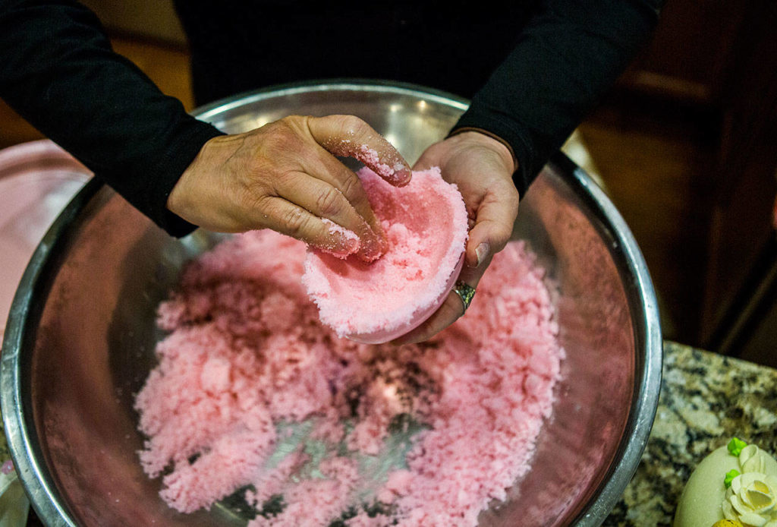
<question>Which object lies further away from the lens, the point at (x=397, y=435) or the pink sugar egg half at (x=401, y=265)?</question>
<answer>The point at (x=397, y=435)</answer>
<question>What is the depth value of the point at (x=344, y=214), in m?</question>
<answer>Approximately 0.47 meters</answer>
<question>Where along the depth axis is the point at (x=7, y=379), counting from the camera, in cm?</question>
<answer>Approximately 51 centimeters</answer>
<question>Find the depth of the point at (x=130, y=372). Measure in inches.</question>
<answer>Approximately 24 inches</answer>
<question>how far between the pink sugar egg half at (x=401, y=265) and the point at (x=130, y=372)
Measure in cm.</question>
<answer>Approximately 25 centimeters</answer>
